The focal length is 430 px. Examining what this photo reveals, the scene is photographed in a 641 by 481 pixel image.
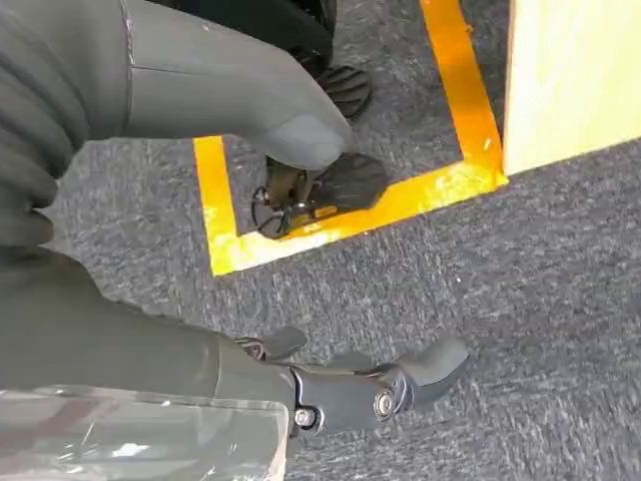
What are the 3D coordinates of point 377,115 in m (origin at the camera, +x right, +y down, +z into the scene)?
(0.100, -0.219, 0.755)

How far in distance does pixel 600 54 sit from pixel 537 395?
441 millimetres

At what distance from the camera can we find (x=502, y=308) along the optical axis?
62.2cm

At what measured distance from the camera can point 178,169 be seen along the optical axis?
35.06 inches

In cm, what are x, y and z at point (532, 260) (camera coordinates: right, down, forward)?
(31.4, 2.9, 61.9)

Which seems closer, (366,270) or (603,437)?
(603,437)

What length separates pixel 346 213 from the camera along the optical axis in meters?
0.741

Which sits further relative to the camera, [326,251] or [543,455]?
[326,251]

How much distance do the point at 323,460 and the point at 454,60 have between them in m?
0.690

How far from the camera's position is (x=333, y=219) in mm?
748

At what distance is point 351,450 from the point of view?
66.3 cm

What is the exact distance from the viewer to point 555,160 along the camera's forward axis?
630 millimetres

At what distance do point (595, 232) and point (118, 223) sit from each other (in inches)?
34.29

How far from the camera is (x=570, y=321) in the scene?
586 mm

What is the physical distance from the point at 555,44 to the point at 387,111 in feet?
1.288

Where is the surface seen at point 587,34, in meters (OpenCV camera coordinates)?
(0.236, -0.182, 0.364)

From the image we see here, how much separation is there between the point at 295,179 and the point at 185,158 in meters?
0.347

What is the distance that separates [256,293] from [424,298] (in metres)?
0.294

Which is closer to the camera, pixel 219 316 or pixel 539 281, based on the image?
pixel 539 281

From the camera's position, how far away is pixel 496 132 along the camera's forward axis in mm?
673

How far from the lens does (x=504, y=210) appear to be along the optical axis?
646 mm
